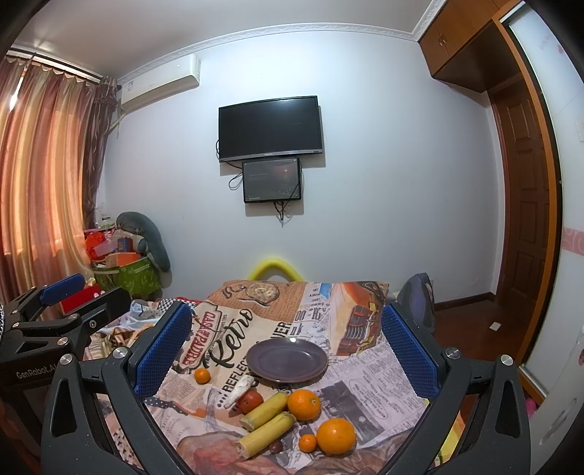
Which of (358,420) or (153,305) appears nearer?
(358,420)

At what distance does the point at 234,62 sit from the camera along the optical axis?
1398 mm

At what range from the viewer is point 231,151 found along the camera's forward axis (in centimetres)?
146.3

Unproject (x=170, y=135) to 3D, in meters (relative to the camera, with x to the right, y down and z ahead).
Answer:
(-0.956, -0.887, 1.555)

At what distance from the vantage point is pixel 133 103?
4.805 ft

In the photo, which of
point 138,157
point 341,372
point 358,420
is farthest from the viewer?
point 138,157

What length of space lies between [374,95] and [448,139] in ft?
2.32

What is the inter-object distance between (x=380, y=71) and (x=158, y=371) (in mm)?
2049

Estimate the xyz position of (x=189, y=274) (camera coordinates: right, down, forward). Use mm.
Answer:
(-783, 262, 1719)

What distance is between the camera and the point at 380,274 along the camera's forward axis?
1.58 metres

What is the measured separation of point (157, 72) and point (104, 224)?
146.2 cm

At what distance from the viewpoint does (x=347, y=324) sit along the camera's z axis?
0.63 m

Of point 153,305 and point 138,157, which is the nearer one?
point 153,305

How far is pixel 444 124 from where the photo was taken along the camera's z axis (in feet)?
4.34

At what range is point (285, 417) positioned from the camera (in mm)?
293

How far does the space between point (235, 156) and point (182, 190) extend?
20.53 inches

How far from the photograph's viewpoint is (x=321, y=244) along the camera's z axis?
158.7 centimetres

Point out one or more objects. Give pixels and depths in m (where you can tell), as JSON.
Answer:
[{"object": "empty dark purple plate", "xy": [287, 360], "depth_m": 0.501}, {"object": "dark bag", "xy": [420, 300], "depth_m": 1.330}, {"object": "wooden door", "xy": [526, 205]}, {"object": "red apple", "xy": [250, 401], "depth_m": 0.332}]
